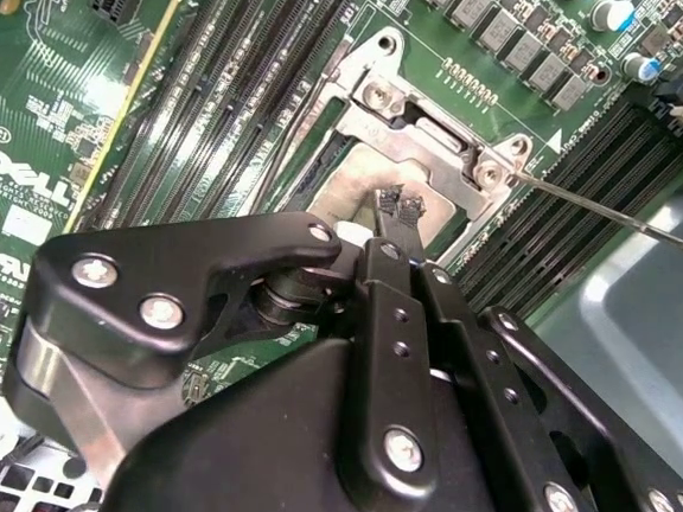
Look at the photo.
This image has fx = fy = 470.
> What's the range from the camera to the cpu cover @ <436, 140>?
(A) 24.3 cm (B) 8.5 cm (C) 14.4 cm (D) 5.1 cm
C
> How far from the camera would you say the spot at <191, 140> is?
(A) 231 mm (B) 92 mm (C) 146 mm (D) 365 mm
C
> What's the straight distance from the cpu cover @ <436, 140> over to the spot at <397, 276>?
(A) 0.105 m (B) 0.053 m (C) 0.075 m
B
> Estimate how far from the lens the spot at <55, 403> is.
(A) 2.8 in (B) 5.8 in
A
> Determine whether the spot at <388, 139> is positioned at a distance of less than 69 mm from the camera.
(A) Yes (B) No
B
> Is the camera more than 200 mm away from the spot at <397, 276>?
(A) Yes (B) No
B
